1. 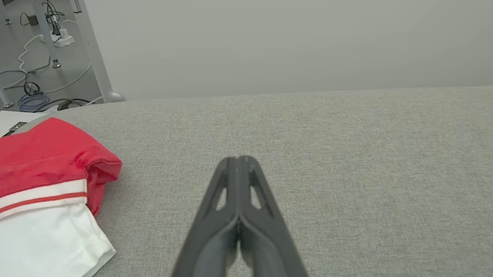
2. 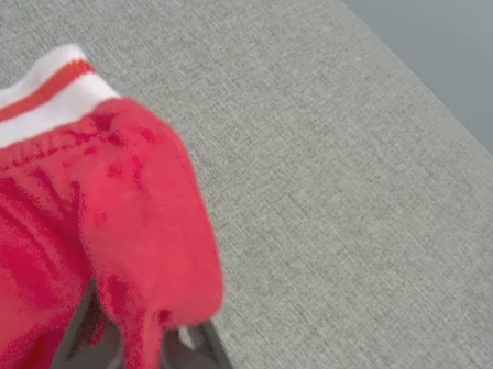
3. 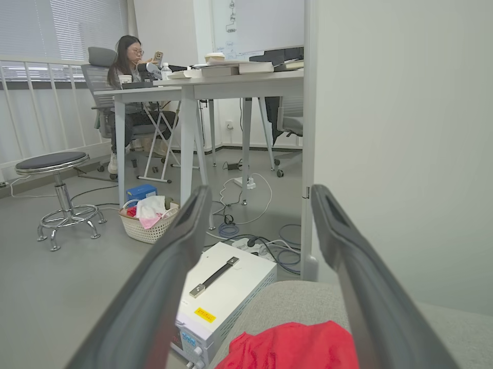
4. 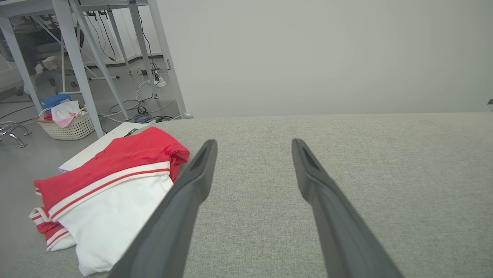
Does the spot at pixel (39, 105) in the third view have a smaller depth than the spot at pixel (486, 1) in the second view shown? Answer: No.
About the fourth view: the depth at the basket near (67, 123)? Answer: 40.4 inches.
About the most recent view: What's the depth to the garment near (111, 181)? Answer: 9.7 inches.
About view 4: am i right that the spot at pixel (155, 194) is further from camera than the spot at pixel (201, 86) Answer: No.
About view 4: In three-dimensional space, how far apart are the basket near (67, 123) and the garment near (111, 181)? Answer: 45.1 inches.
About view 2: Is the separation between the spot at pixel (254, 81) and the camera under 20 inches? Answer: Yes.
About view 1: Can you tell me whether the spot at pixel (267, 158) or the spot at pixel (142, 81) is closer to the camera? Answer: The spot at pixel (267, 158).
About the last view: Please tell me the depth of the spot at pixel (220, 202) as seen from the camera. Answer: 10.3 inches.
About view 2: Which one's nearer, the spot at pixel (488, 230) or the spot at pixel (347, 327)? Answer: The spot at pixel (347, 327).
